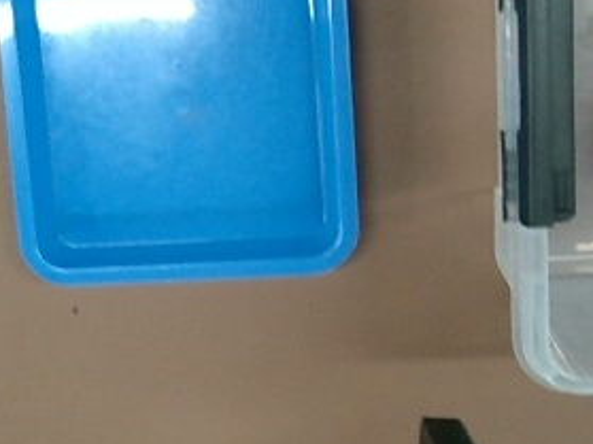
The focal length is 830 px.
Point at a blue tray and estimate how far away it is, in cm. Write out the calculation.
Pixel: (171, 7)
Opposite edges: (4, 68), (347, 47)
Span in the image = sqrt((347 - 4)^2 + (68 - 47)^2) = 344 px
Physical span ≈ 26.4 cm
Distance = focal length * physical span / span in the image = 830 * 26.4 / 344 = 63.7 cm
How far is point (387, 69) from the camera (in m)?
0.637
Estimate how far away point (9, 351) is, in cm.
69.2
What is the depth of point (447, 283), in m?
0.656
